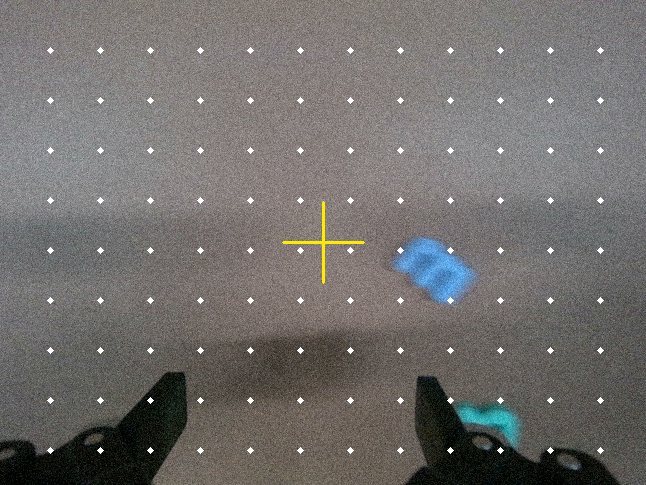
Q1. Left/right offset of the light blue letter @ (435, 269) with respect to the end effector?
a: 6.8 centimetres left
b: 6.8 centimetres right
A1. b

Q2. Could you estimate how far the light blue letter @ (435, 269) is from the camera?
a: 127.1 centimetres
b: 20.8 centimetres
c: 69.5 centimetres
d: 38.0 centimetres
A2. b

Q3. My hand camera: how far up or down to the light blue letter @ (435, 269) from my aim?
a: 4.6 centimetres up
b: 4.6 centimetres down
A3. a

